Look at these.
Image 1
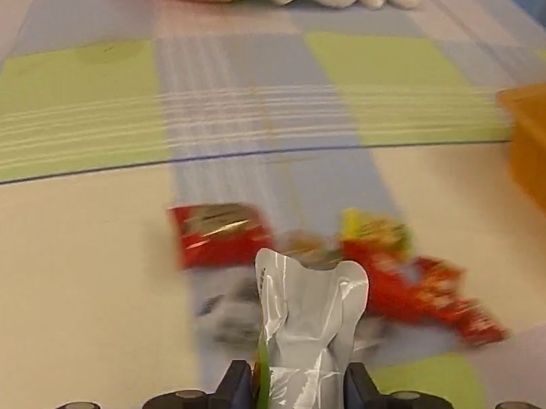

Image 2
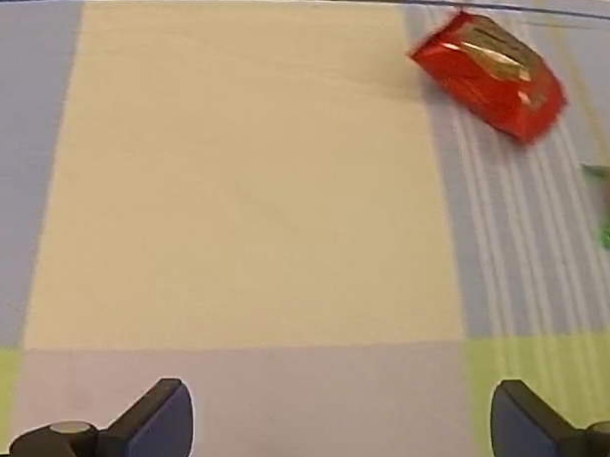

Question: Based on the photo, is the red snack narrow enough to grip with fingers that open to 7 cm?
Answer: yep

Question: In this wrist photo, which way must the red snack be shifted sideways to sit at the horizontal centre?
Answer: left

